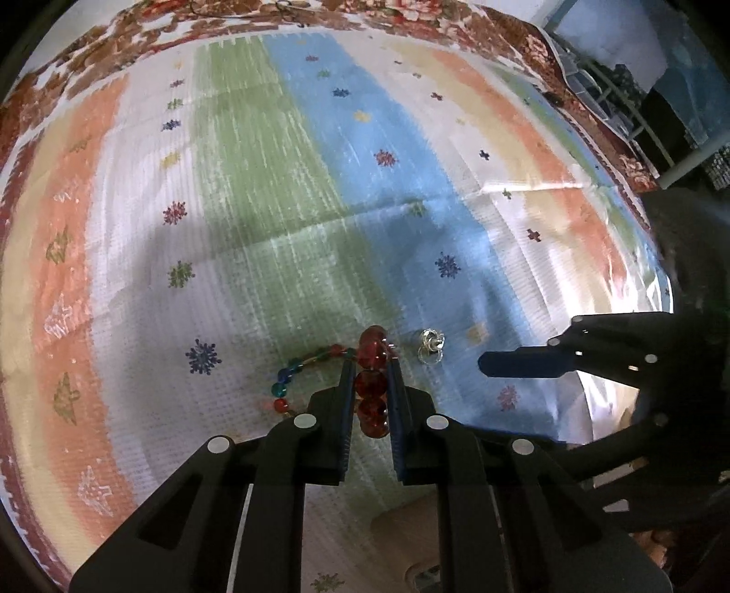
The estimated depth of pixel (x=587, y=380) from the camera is 22.2 centimeters.
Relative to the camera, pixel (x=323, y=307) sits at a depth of 18.4 centimeters.
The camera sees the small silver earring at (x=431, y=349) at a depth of 19.6 centimeters.
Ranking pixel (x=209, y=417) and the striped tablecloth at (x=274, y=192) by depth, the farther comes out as the striped tablecloth at (x=274, y=192).
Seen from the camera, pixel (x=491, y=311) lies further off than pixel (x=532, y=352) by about 7.9 centimeters.
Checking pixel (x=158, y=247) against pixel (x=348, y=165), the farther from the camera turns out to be pixel (x=348, y=165).
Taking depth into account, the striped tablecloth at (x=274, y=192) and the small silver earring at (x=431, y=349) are 16.8 centimeters apart.
